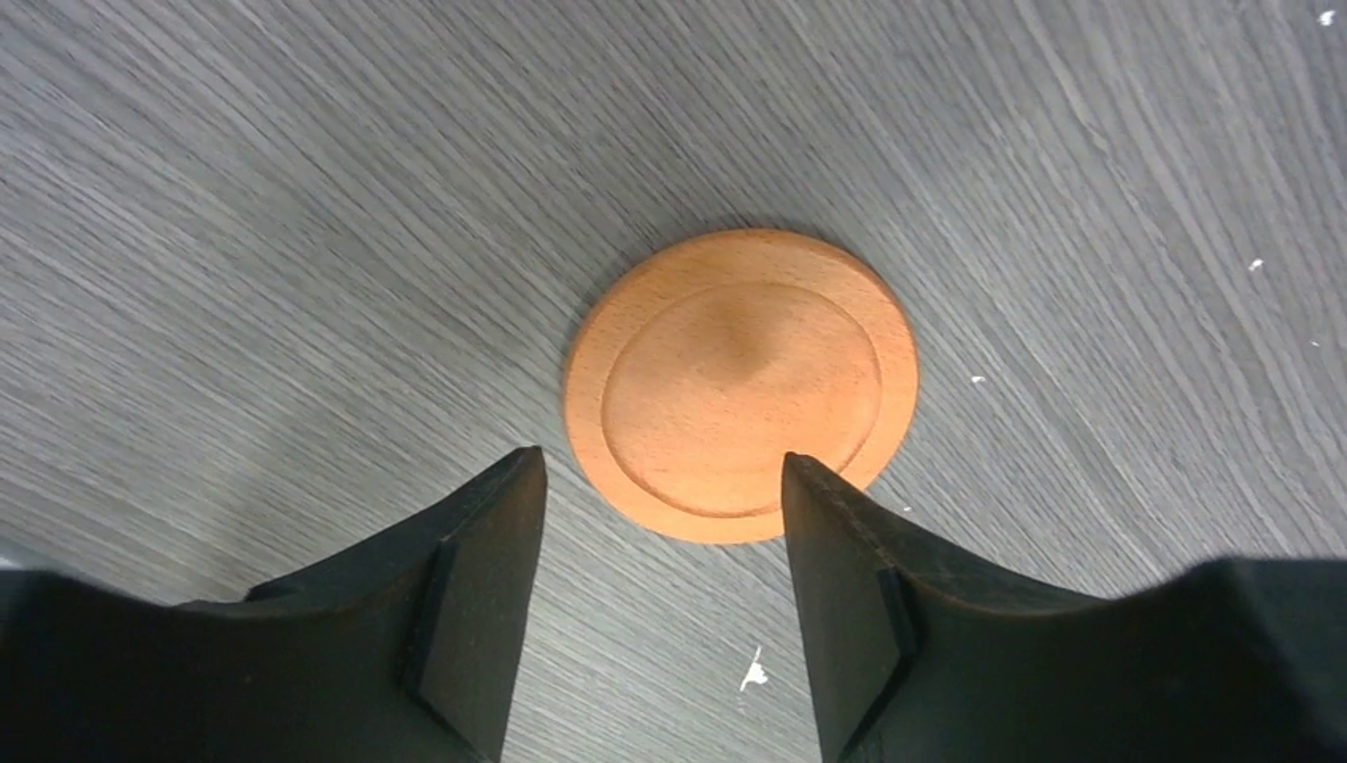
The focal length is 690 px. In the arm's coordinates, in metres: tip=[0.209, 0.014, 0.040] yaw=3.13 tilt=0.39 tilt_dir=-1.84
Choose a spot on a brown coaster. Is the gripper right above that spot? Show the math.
Brown coaster: at (741, 364)
Going straight down, the gripper lands at: (649, 411)
Gap right in the image: about 0.022 m
Gap up in the image: about 0.012 m
Image right, in the arm's axes = (cos(yaw), sin(yaw)) = (cos(3.13), sin(3.13)) = (-1.000, 0.012)
Image up, in the arm's axes = (-sin(yaw), cos(yaw)) = (-0.012, -1.000)
Move = gap right * image right + gap up * image up = 0.022 * (-1.000, 0.012) + 0.012 * (-0.012, -1.000) = (-0.022, -0.012) m
New position = tip + move = (0.209, 0.014) + (-0.022, -0.012) = (0.187, 0.002) m
Length of the move = sqrt((-0.022)^2 + (-0.012)^2) = 0.025 m
Lined up (within 0.02 m)? 0.025 >= 0.02, so no
